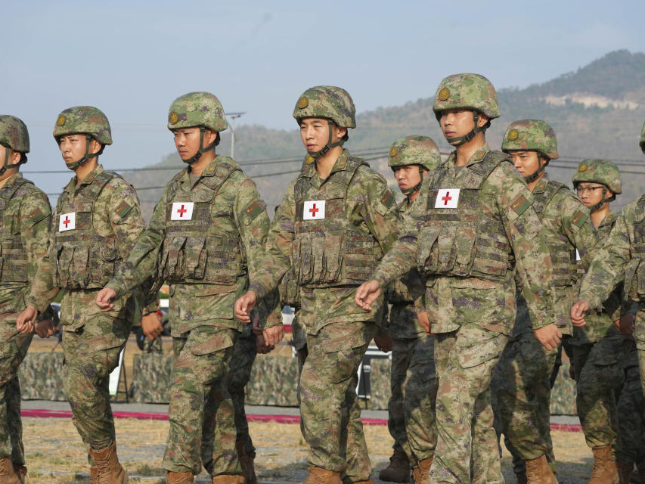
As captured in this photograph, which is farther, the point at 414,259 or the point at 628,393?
the point at 628,393

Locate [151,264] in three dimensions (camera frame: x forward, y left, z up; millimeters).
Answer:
(16822, 1418, -185)

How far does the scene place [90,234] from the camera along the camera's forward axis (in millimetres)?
17741

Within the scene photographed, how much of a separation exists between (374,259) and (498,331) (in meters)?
1.99

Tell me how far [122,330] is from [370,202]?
311 cm

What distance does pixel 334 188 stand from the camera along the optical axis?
15.8 metres

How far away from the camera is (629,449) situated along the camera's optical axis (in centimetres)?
1933

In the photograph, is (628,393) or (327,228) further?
(628,393)

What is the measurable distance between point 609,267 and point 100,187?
4.58 m

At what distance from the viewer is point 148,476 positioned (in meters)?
19.6

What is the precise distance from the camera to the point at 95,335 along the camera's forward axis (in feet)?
56.2

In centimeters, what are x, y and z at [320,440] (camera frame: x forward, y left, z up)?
(1463, 1, -143)

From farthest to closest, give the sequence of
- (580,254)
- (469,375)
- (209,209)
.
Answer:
(580,254) → (209,209) → (469,375)

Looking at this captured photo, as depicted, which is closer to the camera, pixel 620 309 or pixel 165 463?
pixel 165 463

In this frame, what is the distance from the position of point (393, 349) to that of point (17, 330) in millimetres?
3694

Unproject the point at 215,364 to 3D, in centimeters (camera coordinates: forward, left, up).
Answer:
(1570, 83, -95)

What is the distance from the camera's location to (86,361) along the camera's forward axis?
16960 millimetres

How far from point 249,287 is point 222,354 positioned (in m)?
0.68

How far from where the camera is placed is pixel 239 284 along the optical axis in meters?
16.3

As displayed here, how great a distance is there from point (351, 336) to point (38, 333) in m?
4.75

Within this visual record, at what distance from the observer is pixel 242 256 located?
16544 mm

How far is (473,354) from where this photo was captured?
13.8 m

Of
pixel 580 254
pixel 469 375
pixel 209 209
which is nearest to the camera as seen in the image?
pixel 469 375
